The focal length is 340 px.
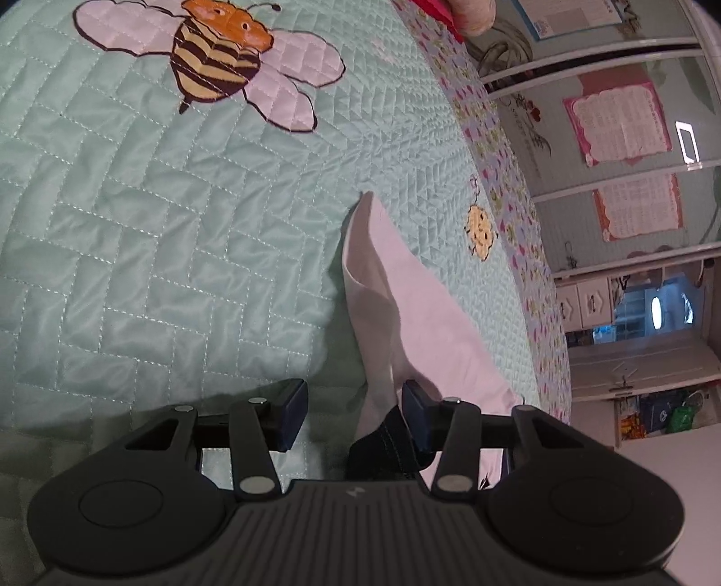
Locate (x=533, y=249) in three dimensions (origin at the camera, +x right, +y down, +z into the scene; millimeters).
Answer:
(499, -160, 839)

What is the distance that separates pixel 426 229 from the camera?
0.918 ft

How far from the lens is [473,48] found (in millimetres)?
1452

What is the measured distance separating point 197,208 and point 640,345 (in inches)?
142.88

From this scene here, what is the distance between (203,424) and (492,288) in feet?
1.330

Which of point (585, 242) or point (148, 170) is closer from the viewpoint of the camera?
point (148, 170)

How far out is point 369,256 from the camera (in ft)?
0.637

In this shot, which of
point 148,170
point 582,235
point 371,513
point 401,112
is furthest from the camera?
point 582,235

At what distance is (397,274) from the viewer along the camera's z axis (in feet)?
0.722

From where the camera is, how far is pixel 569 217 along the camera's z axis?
174.5 centimetres

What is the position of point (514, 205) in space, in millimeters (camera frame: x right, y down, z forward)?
(391, -246, 734)

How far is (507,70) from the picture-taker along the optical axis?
56.69 inches

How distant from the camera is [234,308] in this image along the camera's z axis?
0.129 meters

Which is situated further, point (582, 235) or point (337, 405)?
point (582, 235)

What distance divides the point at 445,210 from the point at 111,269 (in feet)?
0.989

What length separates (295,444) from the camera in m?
0.143

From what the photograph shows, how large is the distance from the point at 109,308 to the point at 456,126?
48.0 cm

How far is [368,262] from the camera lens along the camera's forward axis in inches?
7.56

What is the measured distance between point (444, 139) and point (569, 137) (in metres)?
1.767

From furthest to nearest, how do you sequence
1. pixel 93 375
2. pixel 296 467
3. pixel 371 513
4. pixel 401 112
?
pixel 401 112 > pixel 296 467 > pixel 93 375 > pixel 371 513

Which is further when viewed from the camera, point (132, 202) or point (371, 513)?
point (132, 202)

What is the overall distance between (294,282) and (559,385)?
115.8cm

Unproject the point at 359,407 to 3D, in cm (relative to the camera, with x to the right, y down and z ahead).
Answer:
(0.2, 5.5, 17.8)
